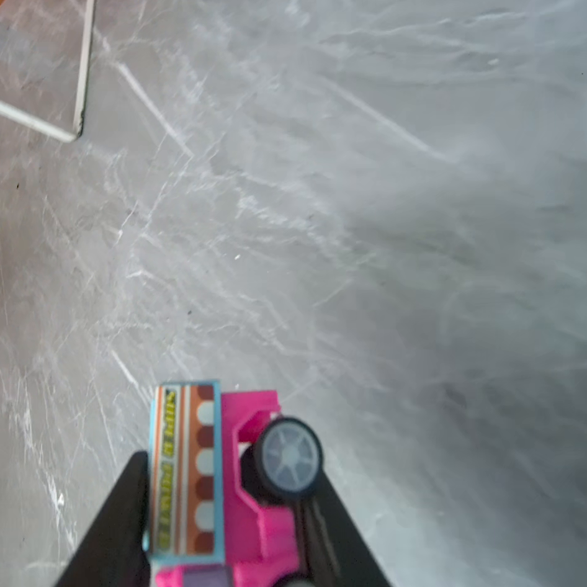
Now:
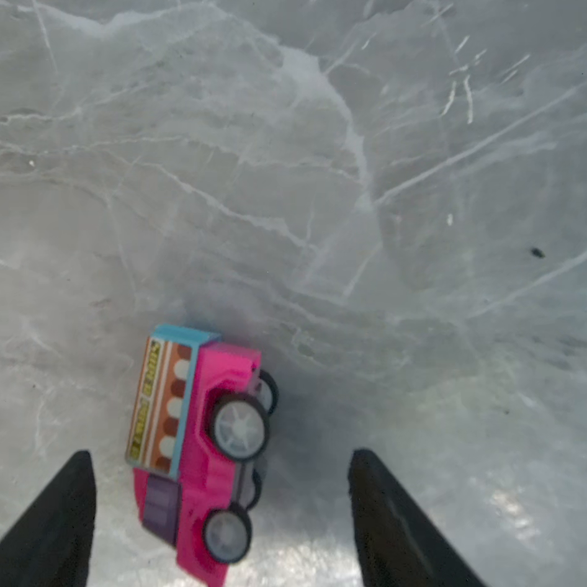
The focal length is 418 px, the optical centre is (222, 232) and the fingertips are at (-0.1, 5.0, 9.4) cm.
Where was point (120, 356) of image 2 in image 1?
[566, 271]
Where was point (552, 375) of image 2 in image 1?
out of view
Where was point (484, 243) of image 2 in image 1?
out of view
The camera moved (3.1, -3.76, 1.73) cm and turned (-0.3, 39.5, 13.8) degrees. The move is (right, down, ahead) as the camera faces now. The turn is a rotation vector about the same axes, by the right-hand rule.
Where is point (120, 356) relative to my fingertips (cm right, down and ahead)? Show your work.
In image 1: (566, 271)
Lens distortion: small
Corrected for the turn = (566, 271) rotated by (0.3, -39.5, -13.8) degrees = (223, 226)
Disparity in y = 226 - 356 = -130 px
Pixels from centre = 226 - 232 = -6 px
Depth = (focal length * move down - pixels from centre * move ahead) / disparity = (418 * (-3.76) - (-6) * 1.73) / (-130) = (-1571.68 - (-10.38)) / (-130) = -1561.3 / (-130) = 12.0 cm
Right of the camera ≈ -2.9 cm
Down from the camera ≈ 3.3 cm
From the fingertips = (right, down, depth) - fingertips = (-2.9, 3.3, 12.0) - (-0.1, 5.0, 9.4) = (-2.8, -1.7, 2.6) cm
Between the fingers? no
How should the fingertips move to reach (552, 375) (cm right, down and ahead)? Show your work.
In image 1: out of view, so can't triangulate
Depth ≈ 11.3 cm
Right of the camera ≈ 9.0 cm
Down from the camera ≈ 3.6 cm
From the fingertips = (right, down, depth) - fingertips = (9.0, 3.6, 11.3) - (-0.1, 5.0, 9.4) = (9.1, -1.4, 1.9) cm
Between the fingers? no
